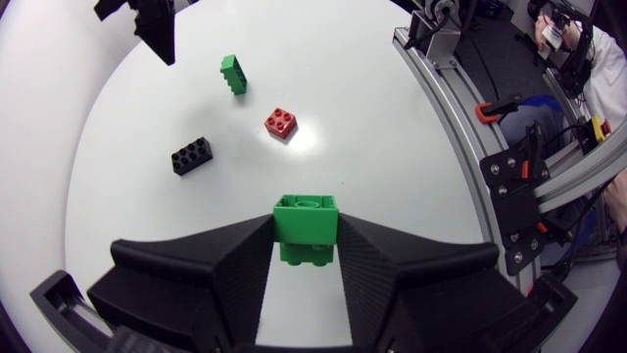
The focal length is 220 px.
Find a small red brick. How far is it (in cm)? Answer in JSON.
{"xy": [281, 124], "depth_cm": 29.4}
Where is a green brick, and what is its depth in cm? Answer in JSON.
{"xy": [306, 225], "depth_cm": 10.4}
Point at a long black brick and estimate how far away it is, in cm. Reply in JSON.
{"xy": [191, 155], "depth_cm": 29.6}
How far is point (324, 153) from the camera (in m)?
0.29
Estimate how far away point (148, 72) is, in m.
0.45
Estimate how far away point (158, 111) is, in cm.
37.6
